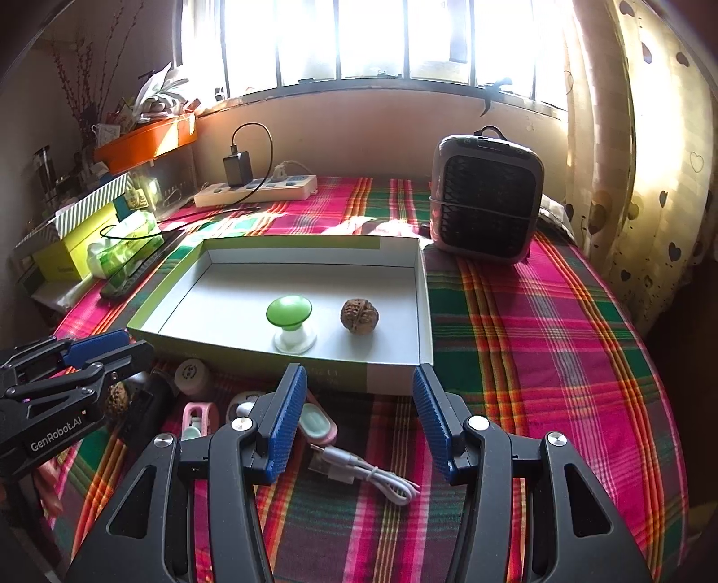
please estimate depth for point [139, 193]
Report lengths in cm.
roughly 45.2 centimetres
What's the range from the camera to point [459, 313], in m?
roughly 0.228 metres
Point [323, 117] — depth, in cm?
roughly 49.2 centimetres
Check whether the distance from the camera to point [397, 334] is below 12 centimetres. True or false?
false
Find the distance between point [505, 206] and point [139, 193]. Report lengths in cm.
roughly 70.1 centimetres
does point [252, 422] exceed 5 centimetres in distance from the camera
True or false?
true
